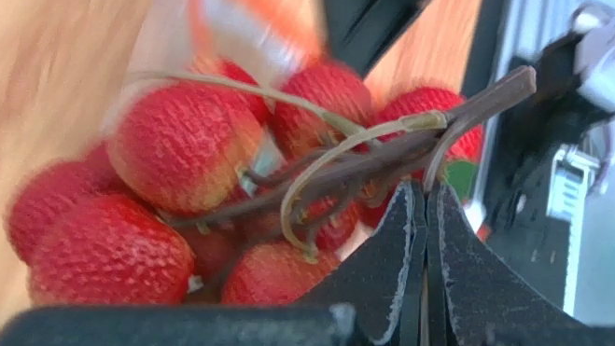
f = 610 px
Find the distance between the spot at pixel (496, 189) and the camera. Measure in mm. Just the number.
596
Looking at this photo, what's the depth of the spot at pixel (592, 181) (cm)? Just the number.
64
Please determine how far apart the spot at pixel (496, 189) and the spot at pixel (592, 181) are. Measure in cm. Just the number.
13
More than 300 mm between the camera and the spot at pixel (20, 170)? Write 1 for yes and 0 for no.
1
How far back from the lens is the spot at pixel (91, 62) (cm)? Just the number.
56
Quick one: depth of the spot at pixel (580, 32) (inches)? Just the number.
20
